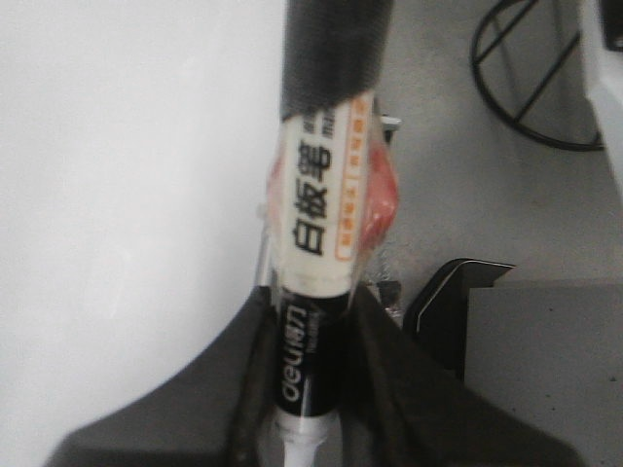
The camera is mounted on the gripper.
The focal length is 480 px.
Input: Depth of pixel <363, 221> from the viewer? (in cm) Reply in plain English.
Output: The camera is separated from pixel <363, 221> by 9 cm.
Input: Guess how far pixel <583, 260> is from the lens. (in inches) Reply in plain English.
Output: Pixel <583, 260> lies at roughly 40 in from the camera.
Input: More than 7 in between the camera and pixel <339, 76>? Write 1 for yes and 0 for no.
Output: 0
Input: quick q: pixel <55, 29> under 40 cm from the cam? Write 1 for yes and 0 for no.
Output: 1
